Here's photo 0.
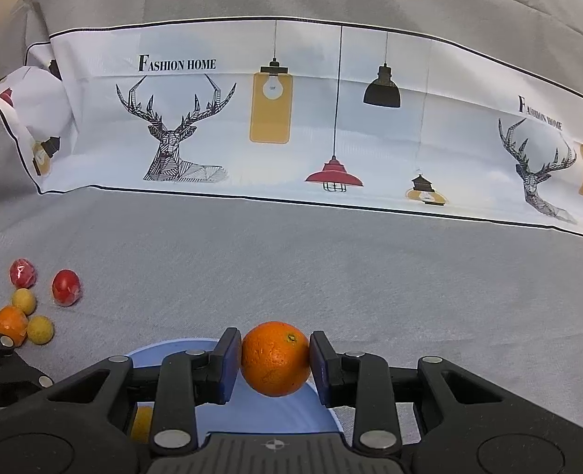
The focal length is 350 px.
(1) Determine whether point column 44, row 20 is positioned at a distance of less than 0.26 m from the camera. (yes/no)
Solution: no
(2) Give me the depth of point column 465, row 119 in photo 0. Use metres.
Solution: about 0.482 m
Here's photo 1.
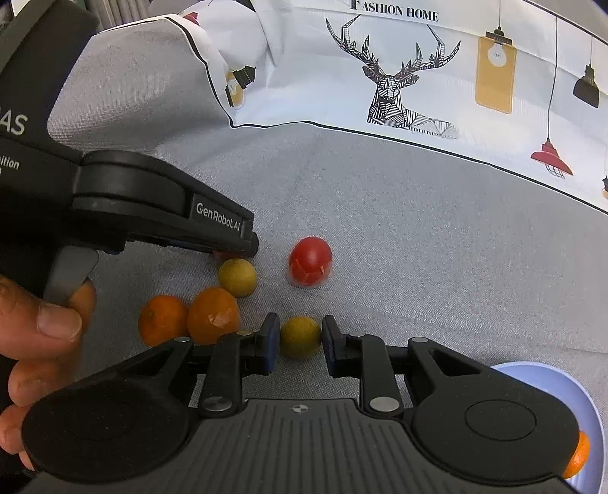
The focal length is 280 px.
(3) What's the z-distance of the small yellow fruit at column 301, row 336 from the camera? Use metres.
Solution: about 0.143 m
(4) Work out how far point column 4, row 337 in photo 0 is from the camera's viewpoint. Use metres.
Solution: about 0.118 m
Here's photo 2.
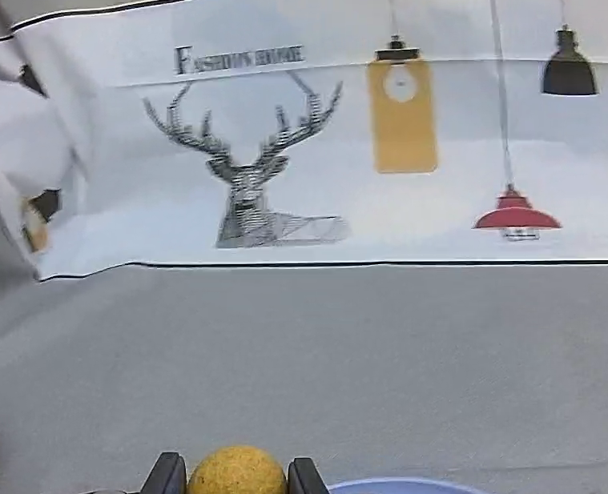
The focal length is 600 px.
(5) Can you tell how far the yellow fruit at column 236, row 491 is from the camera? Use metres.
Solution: about 0.125 m
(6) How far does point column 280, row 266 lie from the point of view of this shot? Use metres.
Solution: about 0.503 m
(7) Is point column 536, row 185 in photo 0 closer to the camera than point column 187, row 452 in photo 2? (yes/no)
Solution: no
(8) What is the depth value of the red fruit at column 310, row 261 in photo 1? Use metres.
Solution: about 0.180 m
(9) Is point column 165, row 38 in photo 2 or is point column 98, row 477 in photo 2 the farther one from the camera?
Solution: point column 165, row 38 in photo 2
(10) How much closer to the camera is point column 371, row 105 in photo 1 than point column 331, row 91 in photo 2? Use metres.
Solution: 0.231 m
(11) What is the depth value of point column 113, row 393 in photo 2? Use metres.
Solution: about 0.387 m
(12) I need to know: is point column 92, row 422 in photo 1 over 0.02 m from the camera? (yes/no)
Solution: yes
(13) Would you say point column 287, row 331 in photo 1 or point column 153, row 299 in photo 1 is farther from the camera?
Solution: point column 153, row 299 in photo 1
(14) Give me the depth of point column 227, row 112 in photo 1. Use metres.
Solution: about 0.328 m
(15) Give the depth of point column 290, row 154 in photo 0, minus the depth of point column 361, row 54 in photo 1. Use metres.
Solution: 0.189 m
